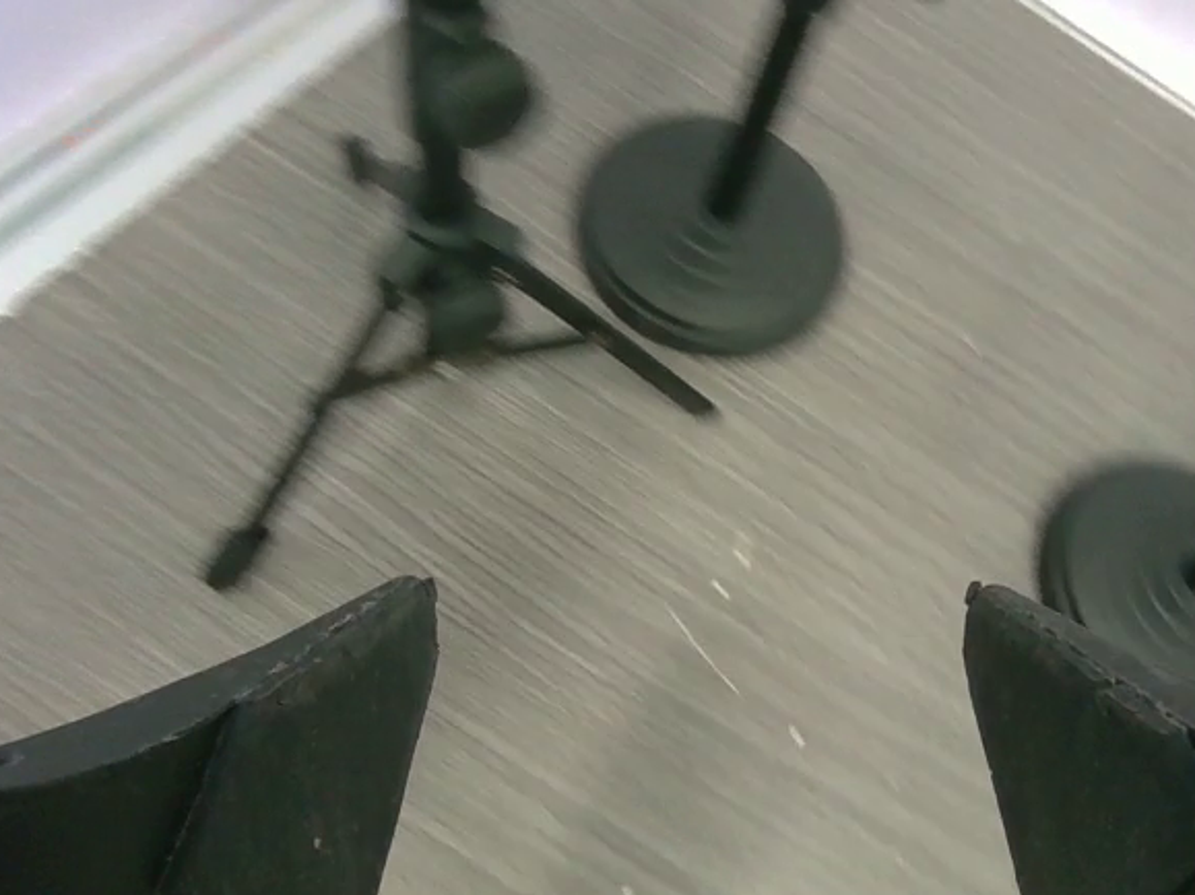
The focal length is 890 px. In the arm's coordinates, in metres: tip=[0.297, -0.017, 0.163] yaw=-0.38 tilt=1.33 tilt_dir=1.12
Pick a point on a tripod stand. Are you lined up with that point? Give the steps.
Tripod stand: pixel (438, 310)
Spot straight below the gripper: (572, 756)
Error right in the image ~ -0.054 m
Error up in the image ~ 0.101 m
Image right, in the arm's axes = (cos(yaw), sin(yaw)) = (cos(-0.38), sin(-0.38)) = (0.929, -0.371)
Image up, in the arm's axes = (-sin(yaw), cos(yaw)) = (0.371, 0.929)
Move = error right * image right + error up * image up = -0.054 * (0.929, -0.371) + 0.101 * (0.371, 0.929) = (-0.013, 0.114) m
Goal = tip + move = (0.297, -0.017) + (-0.013, 0.114) = (0.284, 0.097) m
Length of the move = sqrt((-0.013)**2 + 0.114**2) = 0.115 m
Lined up (within 0.02 m)? 0.115 >= 0.02, so no
